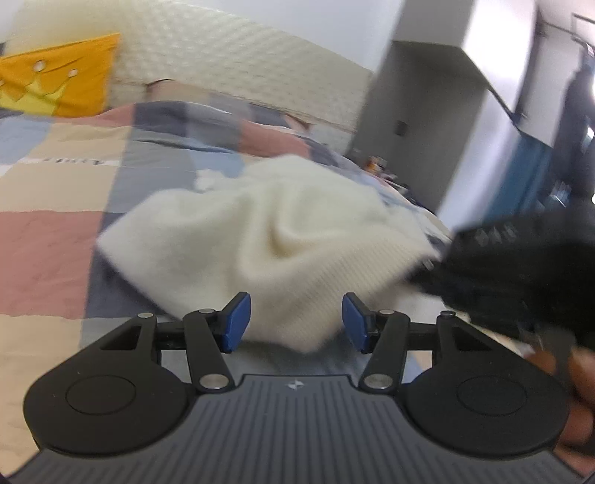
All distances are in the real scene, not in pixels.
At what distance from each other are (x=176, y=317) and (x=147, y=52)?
103.9 centimetres

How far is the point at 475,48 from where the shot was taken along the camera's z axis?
2.887ft

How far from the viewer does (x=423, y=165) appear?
4.727 ft

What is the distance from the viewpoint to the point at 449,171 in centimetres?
131.1

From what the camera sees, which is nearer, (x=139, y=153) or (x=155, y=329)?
(x=155, y=329)

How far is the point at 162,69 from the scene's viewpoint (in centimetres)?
81.6

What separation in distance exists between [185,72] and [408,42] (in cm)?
111.3

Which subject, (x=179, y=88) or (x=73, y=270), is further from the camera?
(x=179, y=88)

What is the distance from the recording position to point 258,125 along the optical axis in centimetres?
76.8

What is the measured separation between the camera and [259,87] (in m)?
1.017

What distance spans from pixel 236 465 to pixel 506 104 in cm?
185.6

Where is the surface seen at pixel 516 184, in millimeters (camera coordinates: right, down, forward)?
(1553, -349, 1510)

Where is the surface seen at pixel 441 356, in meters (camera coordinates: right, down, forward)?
(0.042, 0.036, 0.069)

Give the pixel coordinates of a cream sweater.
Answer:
(282, 238)

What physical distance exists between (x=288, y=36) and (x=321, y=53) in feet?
0.568

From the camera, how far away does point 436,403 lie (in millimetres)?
49

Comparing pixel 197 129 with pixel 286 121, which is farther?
pixel 286 121

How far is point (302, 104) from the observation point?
44.56 inches
